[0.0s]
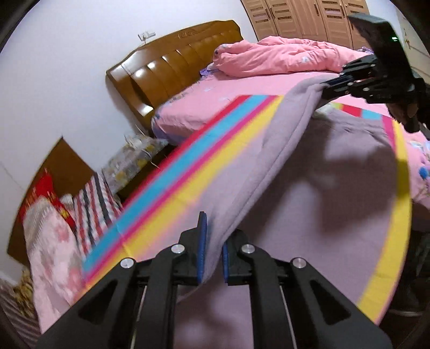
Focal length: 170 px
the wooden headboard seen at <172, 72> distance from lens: 1239 millimeters
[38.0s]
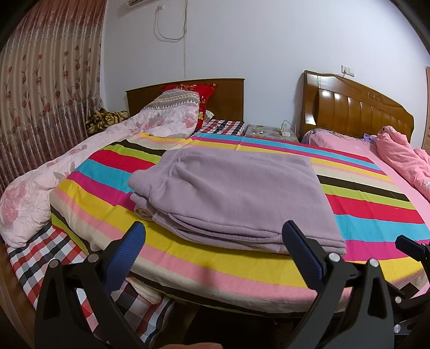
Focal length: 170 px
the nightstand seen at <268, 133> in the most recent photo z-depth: 1427 millimeters
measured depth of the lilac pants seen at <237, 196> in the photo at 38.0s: 230 millimeters
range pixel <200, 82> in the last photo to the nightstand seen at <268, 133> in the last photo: 889 millimeters
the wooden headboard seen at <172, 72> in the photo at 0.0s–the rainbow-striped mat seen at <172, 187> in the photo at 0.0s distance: 1321 millimeters
